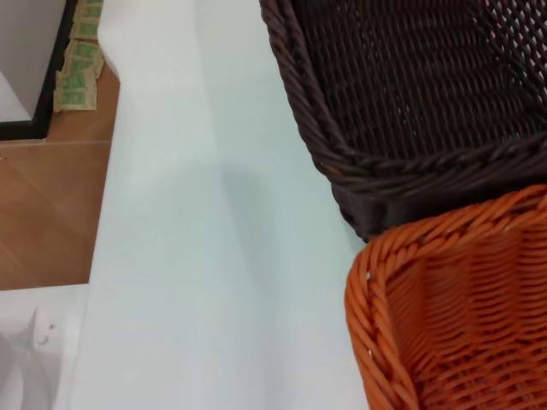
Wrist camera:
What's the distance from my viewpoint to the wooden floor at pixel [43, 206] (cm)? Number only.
114.2
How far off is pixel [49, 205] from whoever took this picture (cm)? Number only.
114.3
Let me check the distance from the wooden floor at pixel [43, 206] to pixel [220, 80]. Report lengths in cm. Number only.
91.0
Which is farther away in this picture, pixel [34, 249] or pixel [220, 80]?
pixel [34, 249]
